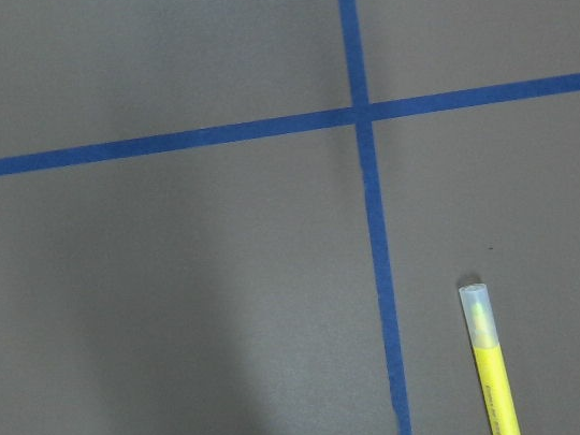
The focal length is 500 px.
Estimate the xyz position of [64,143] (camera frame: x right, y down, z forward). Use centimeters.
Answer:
(-13.3, -4.4, 28.8)

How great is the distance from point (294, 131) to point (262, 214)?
0.052 m

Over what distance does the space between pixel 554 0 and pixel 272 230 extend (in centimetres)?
20.9

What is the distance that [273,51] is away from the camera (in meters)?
0.287

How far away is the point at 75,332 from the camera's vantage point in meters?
0.298

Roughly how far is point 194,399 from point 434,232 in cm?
17.9

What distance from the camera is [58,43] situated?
0.927 ft

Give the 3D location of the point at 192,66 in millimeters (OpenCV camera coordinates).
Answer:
(-56, -88, 286)

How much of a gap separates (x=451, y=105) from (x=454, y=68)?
0.070 feet

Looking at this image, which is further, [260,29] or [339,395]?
[339,395]

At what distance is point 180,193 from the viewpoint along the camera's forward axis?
0.293m

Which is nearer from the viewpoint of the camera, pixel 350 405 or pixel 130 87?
pixel 130 87

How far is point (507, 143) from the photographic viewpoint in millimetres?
297

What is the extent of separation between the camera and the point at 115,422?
0.304 metres

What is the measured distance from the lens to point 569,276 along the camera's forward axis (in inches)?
12.03

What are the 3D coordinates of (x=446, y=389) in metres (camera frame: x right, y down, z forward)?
(0.097, 0.106, 0.309)

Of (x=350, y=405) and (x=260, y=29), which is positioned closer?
(x=260, y=29)

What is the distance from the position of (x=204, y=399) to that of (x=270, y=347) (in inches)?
2.07

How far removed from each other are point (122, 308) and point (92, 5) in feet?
0.586

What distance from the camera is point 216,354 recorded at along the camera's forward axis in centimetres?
30.3

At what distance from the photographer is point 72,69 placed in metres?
0.284
